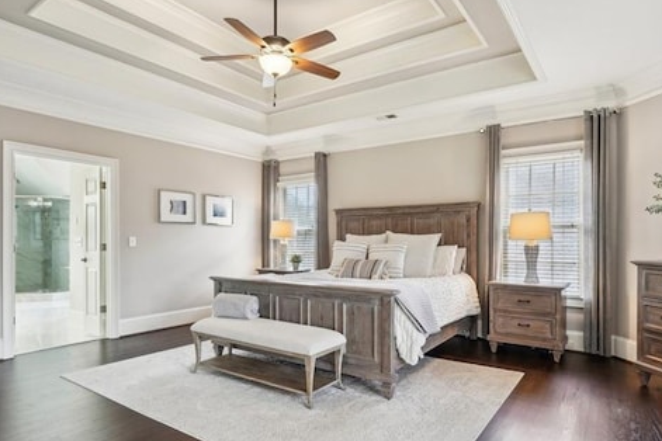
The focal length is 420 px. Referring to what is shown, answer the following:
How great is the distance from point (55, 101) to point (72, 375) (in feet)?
9.49

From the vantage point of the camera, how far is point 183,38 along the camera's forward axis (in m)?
4.34

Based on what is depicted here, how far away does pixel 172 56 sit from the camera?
4.60 m

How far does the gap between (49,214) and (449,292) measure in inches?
308

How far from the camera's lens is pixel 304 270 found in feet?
21.3

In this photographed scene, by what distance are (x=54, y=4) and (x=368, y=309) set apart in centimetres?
363

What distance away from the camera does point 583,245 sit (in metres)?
4.37

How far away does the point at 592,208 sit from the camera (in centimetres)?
428

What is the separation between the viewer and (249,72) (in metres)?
5.23

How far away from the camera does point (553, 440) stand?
2446mm

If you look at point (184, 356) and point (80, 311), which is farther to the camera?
point (80, 311)

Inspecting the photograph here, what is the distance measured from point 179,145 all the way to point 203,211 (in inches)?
38.1

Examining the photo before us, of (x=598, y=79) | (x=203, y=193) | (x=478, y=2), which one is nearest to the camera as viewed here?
(x=478, y=2)

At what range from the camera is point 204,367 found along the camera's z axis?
369 centimetres

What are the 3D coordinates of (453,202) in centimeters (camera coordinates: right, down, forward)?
(153, -21, 530)

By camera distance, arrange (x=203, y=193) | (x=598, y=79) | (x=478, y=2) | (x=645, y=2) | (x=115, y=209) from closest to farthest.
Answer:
1. (x=645, y=2)
2. (x=478, y=2)
3. (x=598, y=79)
4. (x=115, y=209)
5. (x=203, y=193)

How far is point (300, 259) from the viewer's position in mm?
6366

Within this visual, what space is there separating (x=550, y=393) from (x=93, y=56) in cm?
514

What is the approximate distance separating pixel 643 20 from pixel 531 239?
2029 millimetres

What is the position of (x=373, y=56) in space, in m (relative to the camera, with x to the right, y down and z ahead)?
(0.46, -1.76, 4.72)

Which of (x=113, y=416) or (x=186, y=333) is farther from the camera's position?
(x=186, y=333)

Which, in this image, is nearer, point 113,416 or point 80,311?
point 113,416

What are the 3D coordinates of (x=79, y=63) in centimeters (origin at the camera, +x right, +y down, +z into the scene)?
(-244, -151, 431)
